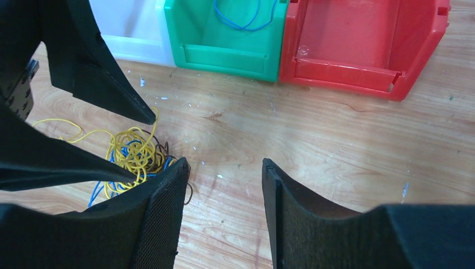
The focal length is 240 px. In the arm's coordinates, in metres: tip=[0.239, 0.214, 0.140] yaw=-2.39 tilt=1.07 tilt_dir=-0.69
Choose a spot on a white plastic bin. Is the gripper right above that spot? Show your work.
White plastic bin: at (131, 21)
Going straight down, the gripper lands at: (256, 171)
Gap right in the picture: about -0.176 m
Gap up in the picture: about 0.213 m
Picture right, in the arm's axes = (cos(yaw), sin(yaw)) = (cos(-2.39), sin(-2.39)) = (-0.731, -0.683)
Picture up, in the arm's axes = (-sin(yaw), cos(yaw)) = (0.683, -0.731)
Move = gap right * picture right + gap up * picture up = -0.176 * (-0.731, -0.683) + 0.213 * (0.683, -0.731) = (0.274, -0.035) m
New position = tip + move = (0.239, 0.214) + (0.274, -0.035) = (0.513, 0.179) m
Length of the move = sqrt(0.274^2 + (-0.035)^2) = 0.276 m
Lined up (within 0.02 m)? 0.276 >= 0.02, so no
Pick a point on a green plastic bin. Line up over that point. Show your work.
Green plastic bin: at (228, 50)
Going straight down, the gripper lands at: (256, 171)
Gap right in the picture: about -0.020 m
Gap up in the picture: about 0.125 m
Picture right, in the arm's axes = (cos(yaw), sin(yaw)) = (cos(-2.39), sin(-2.39)) = (-0.731, -0.683)
Picture up, in the arm's axes = (-sin(yaw), cos(yaw)) = (0.683, -0.731)
Move = gap right * picture right + gap up * picture up = -0.020 * (-0.731, -0.683) + 0.125 * (0.683, -0.731) = (0.100, -0.078) m
New position = tip + move = (0.239, 0.214) + (0.100, -0.078) = (0.339, 0.136) m
Length of the move = sqrt(0.100^2 + (-0.078)^2) = 0.127 m
Lined up before moving (within 0.02 m)? 0.127 >= 0.02, so no
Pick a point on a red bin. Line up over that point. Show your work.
Red bin: at (360, 43)
Going straight down, the gripper lands at: (256, 171)
Gap right in the picture: about 0.120 m
Gap up in the picture: about 0.140 m
Picture right, in the arm's axes = (cos(yaw), sin(yaw)) = (cos(-2.39), sin(-2.39)) = (-0.731, -0.683)
Picture up, in the arm's axes = (-sin(yaw), cos(yaw)) = (0.683, -0.731)
Move = gap right * picture right + gap up * picture up = 0.120 * (-0.731, -0.683) + 0.140 * (0.683, -0.731) = (0.008, -0.184) m
New position = tip + move = (0.239, 0.214) + (0.008, -0.184) = (0.247, 0.030) m
Length of the move = sqrt(0.008^2 + (-0.184)^2) = 0.184 m
Lined up before moving (within 0.02 m)? 0.184 >= 0.02, so no
